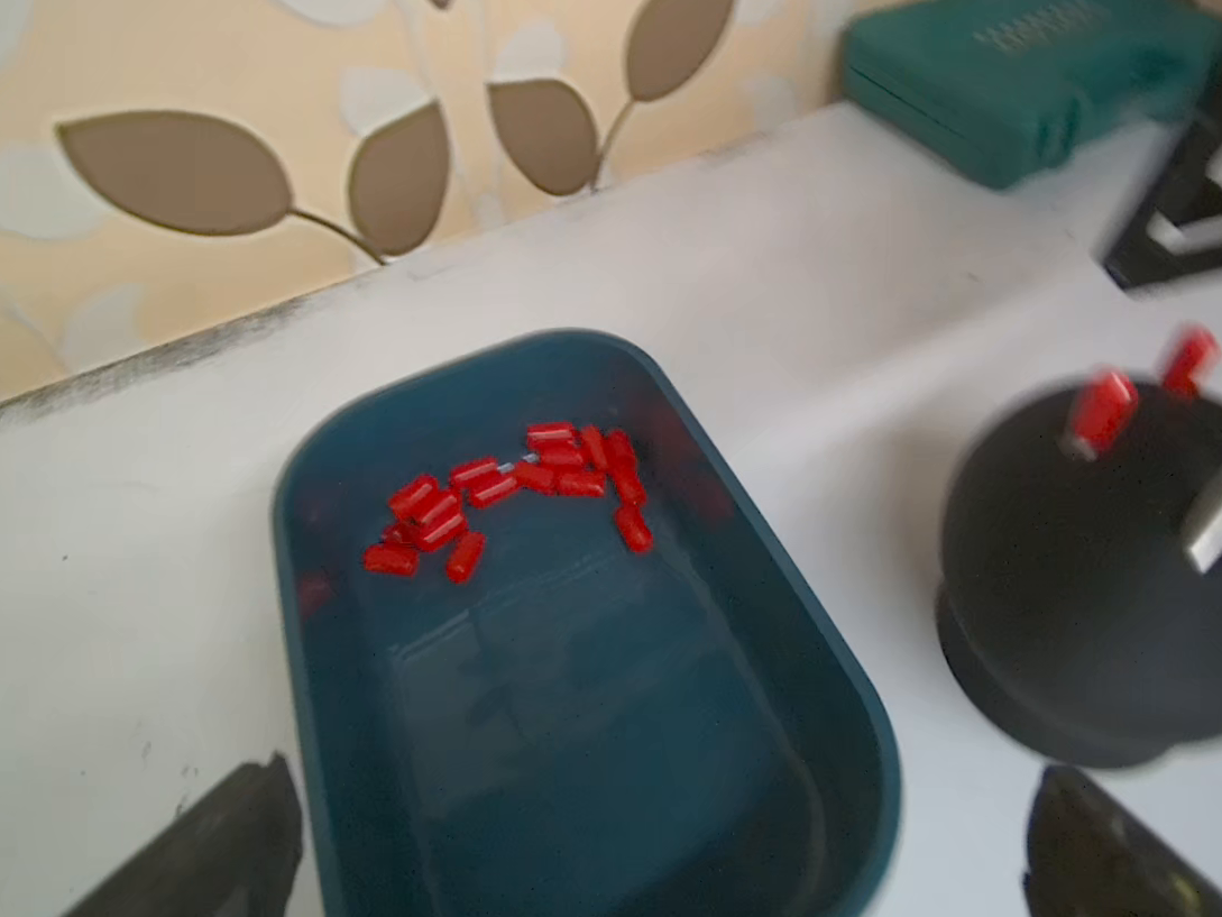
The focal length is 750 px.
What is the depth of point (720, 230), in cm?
50.7
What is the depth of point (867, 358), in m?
0.42
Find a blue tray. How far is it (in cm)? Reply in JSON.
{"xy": [606, 767], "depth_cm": 28.1}
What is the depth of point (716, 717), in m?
0.29
